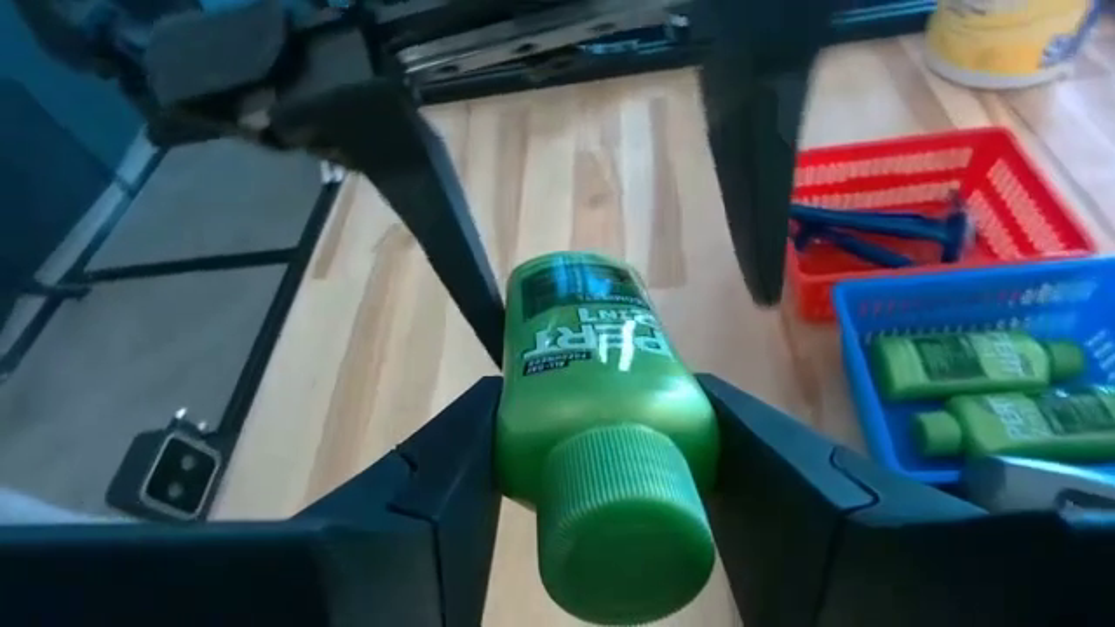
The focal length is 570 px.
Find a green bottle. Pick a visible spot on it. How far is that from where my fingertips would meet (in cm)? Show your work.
Where the fingertips would meet: pixel (610, 409), depth: about 10.9 cm
Green bottle: pixel (605, 424), depth: about 8.3 cm
Forward = object depth - fingertip depth = 8.3 - 10.9 = -2.6 cm
Right of the fingertips: about -0.3 cm
Down from the fingertips: about -0.2 cm
Distance = sqrt(forward^2 + right^2 + down^2) = sqrt((-2.6)^2 + (-0.3)^2 + (-0.2)^2) = 2.6 cm
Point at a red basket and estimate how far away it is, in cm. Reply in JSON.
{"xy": [899, 175], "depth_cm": 38.5}
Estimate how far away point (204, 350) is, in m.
1.641
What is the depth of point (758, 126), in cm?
13.2
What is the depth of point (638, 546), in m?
0.073
